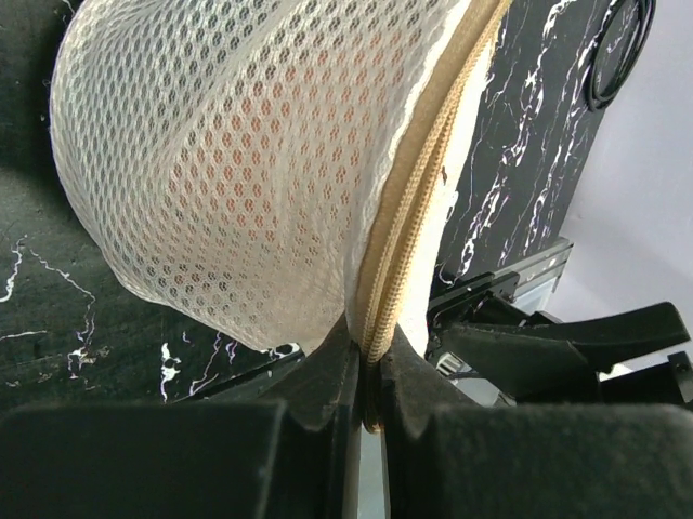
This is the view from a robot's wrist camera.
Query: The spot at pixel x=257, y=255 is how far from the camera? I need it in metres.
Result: Close to 0.134 m.
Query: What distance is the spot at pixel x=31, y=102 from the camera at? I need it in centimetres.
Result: 17.3 cm, roughly.
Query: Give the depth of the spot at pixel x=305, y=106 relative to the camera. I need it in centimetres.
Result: I'd say 10.9 cm.
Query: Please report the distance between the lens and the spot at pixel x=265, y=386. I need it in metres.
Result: 0.340 m, roughly.
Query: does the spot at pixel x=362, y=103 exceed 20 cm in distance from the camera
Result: No.
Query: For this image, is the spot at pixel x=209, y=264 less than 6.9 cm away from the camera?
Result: No.
